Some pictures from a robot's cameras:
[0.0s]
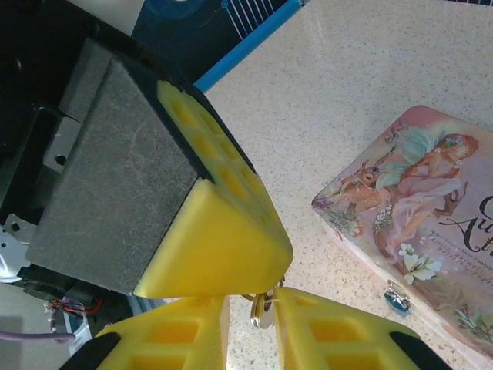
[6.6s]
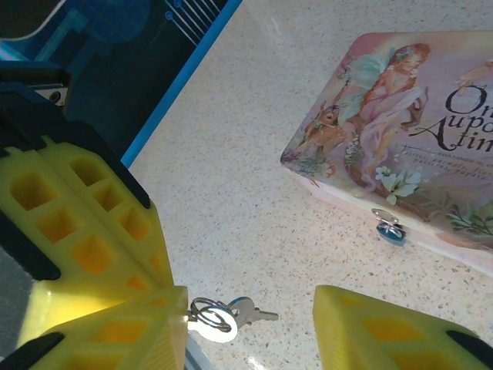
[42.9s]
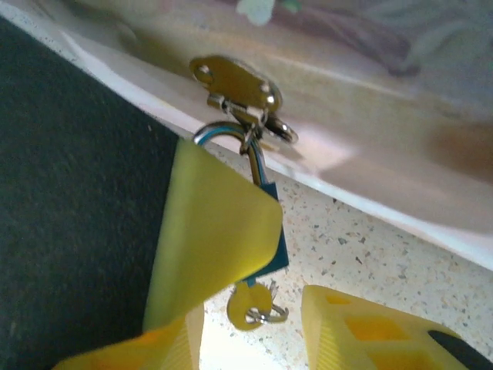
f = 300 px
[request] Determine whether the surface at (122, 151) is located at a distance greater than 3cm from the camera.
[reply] Yes
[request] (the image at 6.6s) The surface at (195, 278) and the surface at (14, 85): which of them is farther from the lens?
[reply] I'd go with the surface at (195, 278).
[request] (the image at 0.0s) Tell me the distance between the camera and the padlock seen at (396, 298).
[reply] It's roughly 28.0cm from the lens.
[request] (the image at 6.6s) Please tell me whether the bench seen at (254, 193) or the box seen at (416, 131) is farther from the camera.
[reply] The bench is the farther one.
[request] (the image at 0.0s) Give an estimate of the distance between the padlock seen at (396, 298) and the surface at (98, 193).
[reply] They're about 29.1cm apart.
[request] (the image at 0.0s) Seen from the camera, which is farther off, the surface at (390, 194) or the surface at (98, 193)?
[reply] The surface at (390, 194), it's more distant.
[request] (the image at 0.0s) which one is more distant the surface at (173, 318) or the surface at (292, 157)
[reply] The more distant is the surface at (292, 157).
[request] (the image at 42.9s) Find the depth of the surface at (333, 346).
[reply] The depth is 6.1cm.
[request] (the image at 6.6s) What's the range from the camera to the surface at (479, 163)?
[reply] The surface at (479, 163) sits about 21.4cm away.
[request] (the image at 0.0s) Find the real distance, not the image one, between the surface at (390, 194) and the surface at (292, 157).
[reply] ~20.9cm
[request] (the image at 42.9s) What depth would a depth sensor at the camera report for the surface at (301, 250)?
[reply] 15.9cm, roughly.
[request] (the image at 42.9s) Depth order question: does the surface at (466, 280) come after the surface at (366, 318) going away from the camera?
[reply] Yes
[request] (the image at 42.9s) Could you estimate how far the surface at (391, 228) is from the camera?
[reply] It's 14.8cm away.
